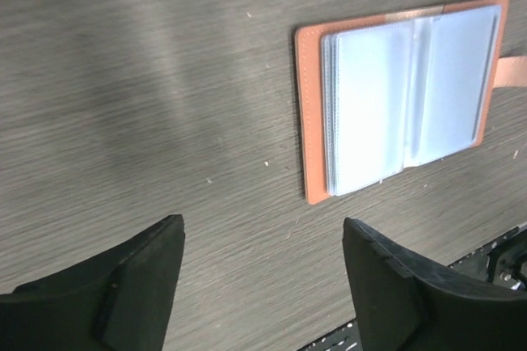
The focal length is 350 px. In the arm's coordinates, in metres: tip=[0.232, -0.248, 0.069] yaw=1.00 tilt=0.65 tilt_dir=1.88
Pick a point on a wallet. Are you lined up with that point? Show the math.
Wallet: pixel (400, 71)
Going straight down, the gripper lands at: (219, 179)
Offset right in the image ≈ 0.110 m
Offset up in the image ≈ 0.055 m
Image right, in the arm's axes = (cos(yaw), sin(yaw)) = (cos(1.00), sin(1.00)) = (0.540, 0.841)
Image up, in the arm's axes = (-sin(yaw), cos(yaw)) = (-0.841, 0.540)
Move = offset right × image right + offset up × image up = 0.110 × (0.540, 0.841) + 0.055 × (-0.841, 0.540) = (0.013, 0.122) m
Goal = tip + move = (0.232, -0.248) + (0.013, 0.122) = (0.245, -0.126) m
Length of the move = √(0.013² + 0.122²) = 0.123 m
Lined up (within 0.02 m)? 0.123 ≥ 0.02, so no
